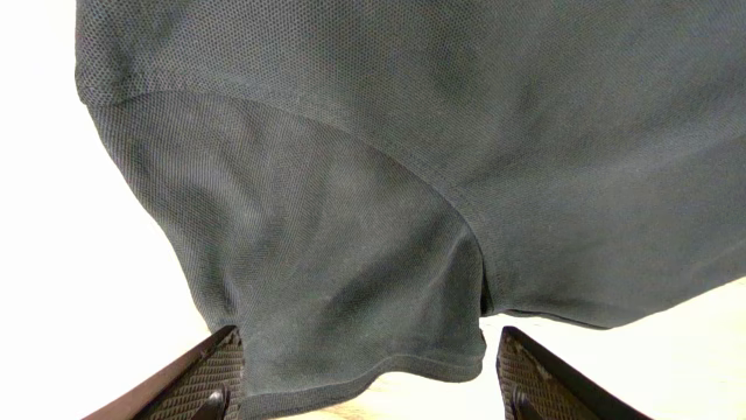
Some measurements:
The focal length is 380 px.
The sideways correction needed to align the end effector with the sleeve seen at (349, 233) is 0.9cm to the left.
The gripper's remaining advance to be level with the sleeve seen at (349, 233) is 6.9cm.
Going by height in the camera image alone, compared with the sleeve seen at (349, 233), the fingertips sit lower.
